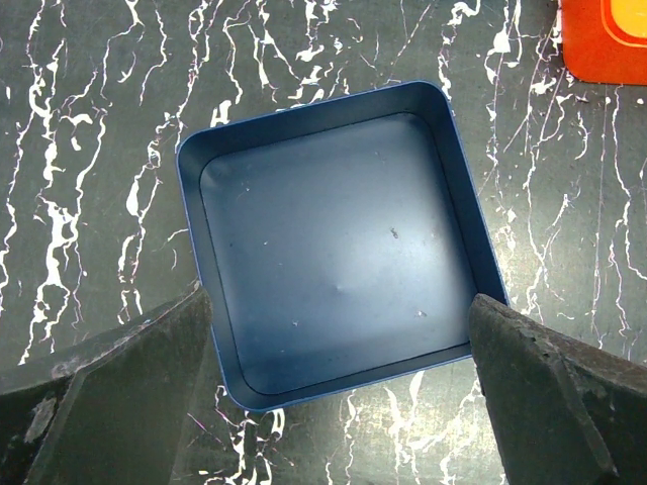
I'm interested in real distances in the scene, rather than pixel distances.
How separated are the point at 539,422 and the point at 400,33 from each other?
0.335 meters

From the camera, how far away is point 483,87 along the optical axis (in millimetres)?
346

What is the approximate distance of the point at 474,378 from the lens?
1.043 ft

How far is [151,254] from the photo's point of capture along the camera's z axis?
0.335 m

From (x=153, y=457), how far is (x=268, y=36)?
1.085ft

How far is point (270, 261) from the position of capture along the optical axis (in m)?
0.330

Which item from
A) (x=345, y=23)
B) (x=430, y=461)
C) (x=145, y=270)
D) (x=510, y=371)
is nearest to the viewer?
(x=510, y=371)

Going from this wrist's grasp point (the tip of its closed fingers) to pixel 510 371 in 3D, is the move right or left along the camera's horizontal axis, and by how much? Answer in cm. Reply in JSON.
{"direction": "right", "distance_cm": 4.4}

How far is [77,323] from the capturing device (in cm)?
33.0

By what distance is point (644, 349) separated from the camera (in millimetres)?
317

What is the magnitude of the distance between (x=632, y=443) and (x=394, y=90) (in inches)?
10.41

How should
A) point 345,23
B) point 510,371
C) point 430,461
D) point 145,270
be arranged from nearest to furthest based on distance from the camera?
point 510,371, point 430,461, point 145,270, point 345,23

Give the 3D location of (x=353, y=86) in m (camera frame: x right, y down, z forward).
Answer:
(0.024, -0.124, 0.349)

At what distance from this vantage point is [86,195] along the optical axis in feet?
1.122

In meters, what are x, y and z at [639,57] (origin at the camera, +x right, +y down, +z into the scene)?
(0.231, -0.135, 0.306)

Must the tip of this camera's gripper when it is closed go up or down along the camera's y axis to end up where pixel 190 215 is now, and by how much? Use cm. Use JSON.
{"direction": "up", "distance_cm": 3.6}

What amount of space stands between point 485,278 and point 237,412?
0.664ft

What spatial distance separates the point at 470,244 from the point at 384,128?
4.34 inches

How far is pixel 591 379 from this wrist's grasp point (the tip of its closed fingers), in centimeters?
8.7

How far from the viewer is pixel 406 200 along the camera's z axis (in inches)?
13.10

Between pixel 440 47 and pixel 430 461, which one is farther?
pixel 440 47

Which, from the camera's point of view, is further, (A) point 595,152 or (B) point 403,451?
(A) point 595,152

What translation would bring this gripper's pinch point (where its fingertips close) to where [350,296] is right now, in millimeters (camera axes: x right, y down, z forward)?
(16, 21, 176)

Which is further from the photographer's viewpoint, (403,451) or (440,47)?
(440,47)

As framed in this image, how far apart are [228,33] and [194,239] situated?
18.4cm

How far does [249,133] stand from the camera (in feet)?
1.016

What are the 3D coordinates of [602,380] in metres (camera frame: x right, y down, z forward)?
(0.048, 0.024, 0.072)
